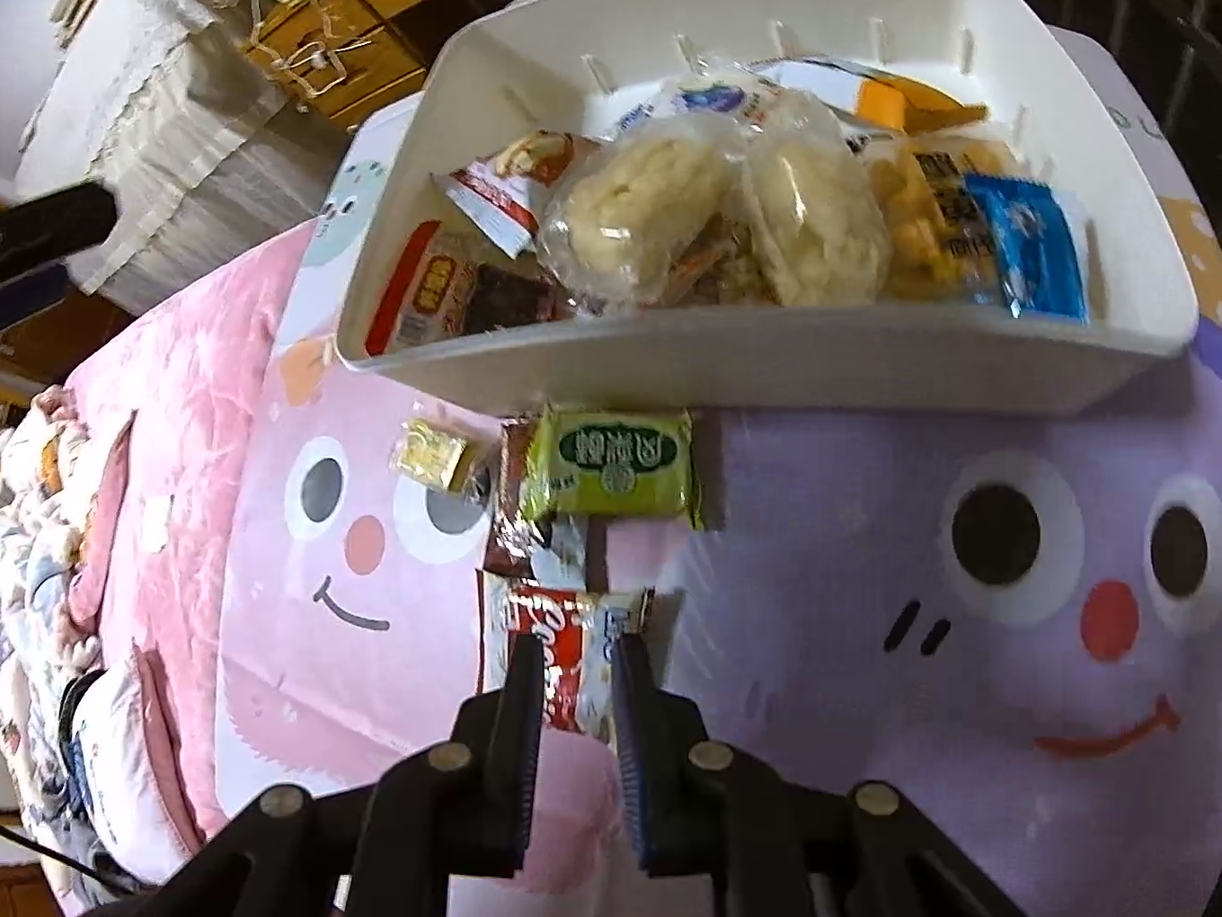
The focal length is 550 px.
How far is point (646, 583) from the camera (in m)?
0.224
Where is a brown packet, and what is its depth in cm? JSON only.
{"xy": [507, 504], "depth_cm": 24.1}
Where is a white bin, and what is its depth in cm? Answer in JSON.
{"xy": [753, 356], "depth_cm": 17.2}
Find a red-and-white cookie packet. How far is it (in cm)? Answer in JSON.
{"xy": [563, 634], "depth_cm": 22.1}
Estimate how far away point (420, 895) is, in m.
0.048
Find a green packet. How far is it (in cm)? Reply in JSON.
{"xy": [619, 463], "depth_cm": 21.7}
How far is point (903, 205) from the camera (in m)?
0.159
